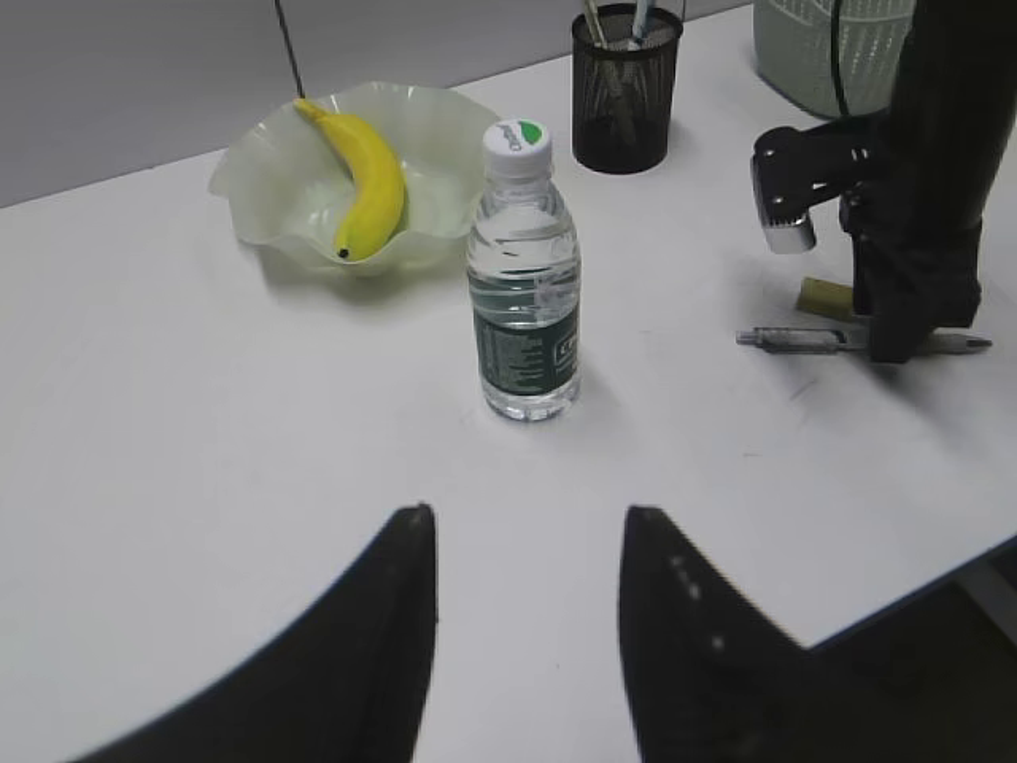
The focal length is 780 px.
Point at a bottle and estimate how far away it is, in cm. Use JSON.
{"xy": [525, 247], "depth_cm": 36.8}
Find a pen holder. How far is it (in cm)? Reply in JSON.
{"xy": [623, 86], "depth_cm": 57.2}
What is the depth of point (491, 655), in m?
0.360
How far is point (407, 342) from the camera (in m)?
0.502
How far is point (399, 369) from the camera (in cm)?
48.6
